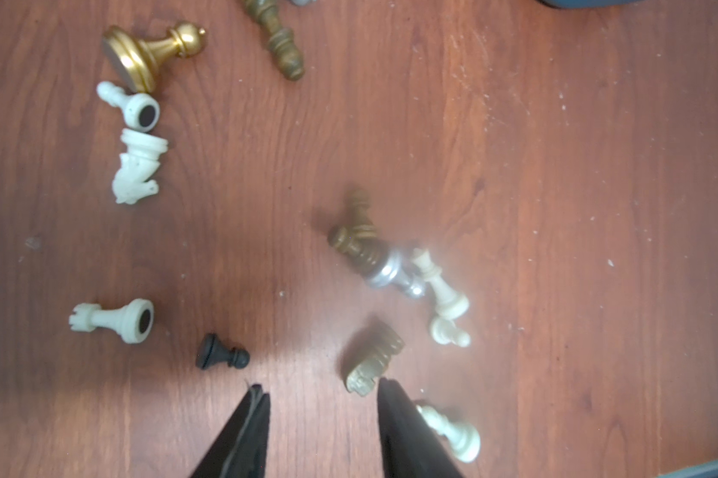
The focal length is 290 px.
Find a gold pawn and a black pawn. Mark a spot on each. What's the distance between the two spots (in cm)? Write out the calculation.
Gold pawn: pixel (136, 57), depth ≈ 11.9 cm
Black pawn: pixel (214, 353), depth ≈ 13.6 cm
Difference in the image plane ≈ 12.5 cm
Depth difference = 13.6 - 11.9 = 1.7 cm
Distance = √(difference in the image plane² + depth difference²) = √(12.5² + 1.7²) = 12.6 cm
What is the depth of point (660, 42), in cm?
23.3
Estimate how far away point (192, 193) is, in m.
0.14
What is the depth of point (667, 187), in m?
0.23
